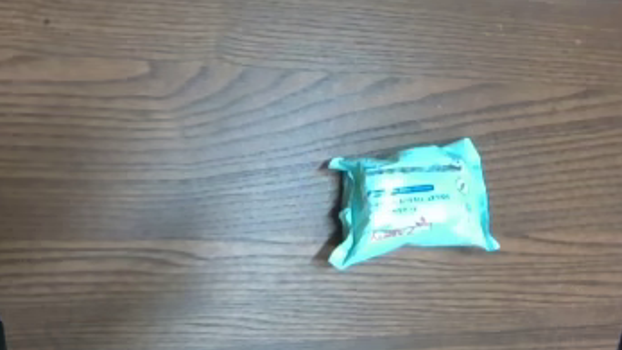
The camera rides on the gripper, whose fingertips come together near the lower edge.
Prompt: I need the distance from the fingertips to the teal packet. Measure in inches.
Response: about 12.1 in

